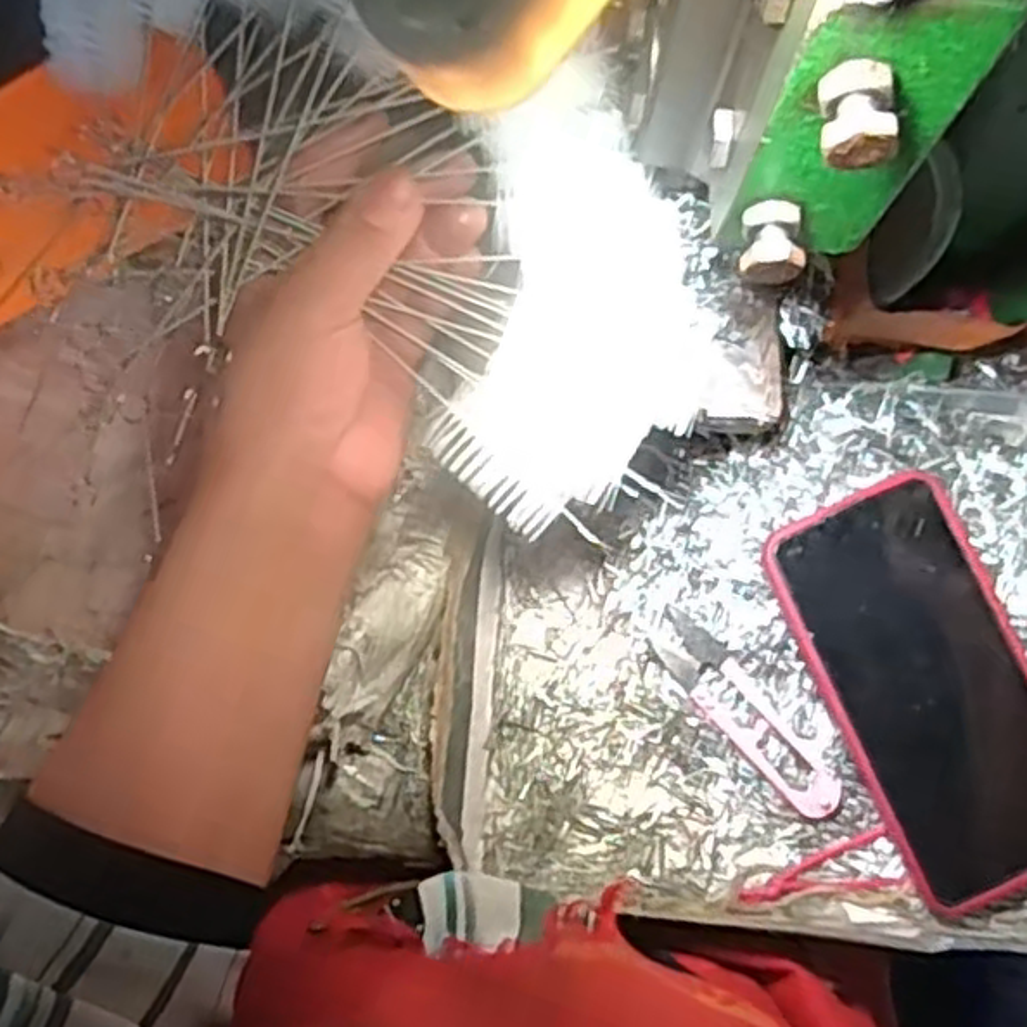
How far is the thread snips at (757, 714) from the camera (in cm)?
41.3
